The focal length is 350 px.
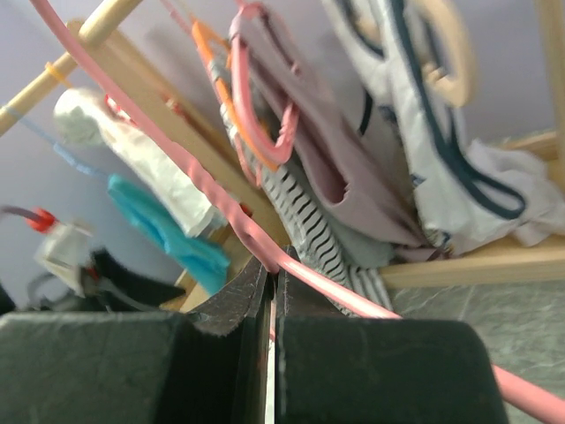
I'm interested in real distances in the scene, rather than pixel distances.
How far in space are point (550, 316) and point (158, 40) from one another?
871 millimetres

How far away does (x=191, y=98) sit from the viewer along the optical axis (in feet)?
2.811

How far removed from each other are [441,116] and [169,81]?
2.312 ft

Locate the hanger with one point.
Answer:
(204,190)

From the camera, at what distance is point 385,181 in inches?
19.25

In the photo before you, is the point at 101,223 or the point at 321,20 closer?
the point at 321,20

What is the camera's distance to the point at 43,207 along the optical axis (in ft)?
2.479

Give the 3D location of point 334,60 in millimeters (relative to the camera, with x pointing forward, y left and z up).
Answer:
(655, -86, 283)

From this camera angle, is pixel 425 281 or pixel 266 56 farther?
pixel 425 281

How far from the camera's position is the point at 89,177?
0.837 metres

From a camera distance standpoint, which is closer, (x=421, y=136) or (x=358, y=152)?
(x=421, y=136)

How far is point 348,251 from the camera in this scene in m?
0.546

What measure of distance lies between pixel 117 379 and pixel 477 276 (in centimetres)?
56.8

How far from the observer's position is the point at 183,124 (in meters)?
0.604

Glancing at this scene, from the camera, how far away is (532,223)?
50.1 centimetres

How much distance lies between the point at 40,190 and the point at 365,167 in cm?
71.4

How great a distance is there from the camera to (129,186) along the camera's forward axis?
663mm

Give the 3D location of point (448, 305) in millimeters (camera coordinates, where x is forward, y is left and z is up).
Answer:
(529, -245, -146)
